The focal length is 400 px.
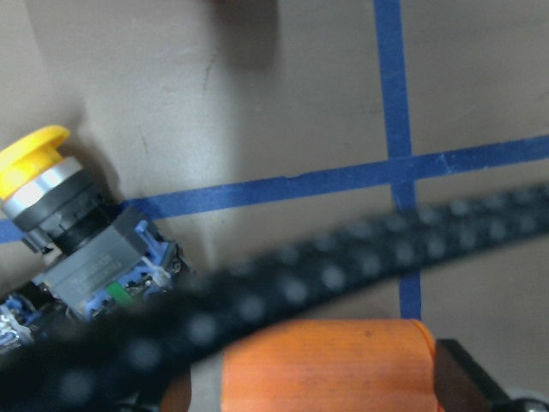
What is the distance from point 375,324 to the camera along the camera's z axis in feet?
0.504

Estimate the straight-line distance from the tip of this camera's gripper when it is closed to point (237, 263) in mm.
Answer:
45

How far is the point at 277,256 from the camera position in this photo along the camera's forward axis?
0.168 meters

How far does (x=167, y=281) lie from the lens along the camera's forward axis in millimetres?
144

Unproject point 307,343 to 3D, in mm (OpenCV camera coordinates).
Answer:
(11, 50, 145)

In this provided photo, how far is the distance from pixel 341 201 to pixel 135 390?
10.2 centimetres

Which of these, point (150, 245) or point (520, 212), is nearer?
point (150, 245)

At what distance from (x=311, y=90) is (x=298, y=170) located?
32 mm

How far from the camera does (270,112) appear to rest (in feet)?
0.512

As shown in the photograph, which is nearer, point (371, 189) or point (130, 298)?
point (130, 298)

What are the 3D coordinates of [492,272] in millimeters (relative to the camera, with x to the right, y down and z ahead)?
(97, 29, 179)

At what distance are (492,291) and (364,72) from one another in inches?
4.50

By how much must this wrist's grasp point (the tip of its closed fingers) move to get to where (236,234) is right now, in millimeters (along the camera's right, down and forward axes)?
(-29, -46, 7)

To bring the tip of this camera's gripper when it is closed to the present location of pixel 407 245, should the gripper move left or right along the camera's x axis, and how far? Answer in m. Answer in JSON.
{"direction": "right", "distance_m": 0.044}

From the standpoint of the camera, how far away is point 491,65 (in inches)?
6.19

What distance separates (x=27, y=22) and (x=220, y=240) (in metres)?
0.108

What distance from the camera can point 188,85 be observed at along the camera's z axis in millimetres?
152

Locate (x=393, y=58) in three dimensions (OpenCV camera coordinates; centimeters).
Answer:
(4.5, -5.8, 15.4)

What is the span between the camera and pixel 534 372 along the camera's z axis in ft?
0.633

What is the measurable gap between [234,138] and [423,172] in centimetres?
7.9

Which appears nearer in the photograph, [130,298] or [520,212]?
[130,298]

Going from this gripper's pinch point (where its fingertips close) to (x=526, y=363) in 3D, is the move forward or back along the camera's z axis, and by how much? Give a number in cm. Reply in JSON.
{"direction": "forward", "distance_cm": 3.1}

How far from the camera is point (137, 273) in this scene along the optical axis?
0.139 m

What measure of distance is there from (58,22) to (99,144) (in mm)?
45

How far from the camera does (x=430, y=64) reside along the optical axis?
0.511 ft
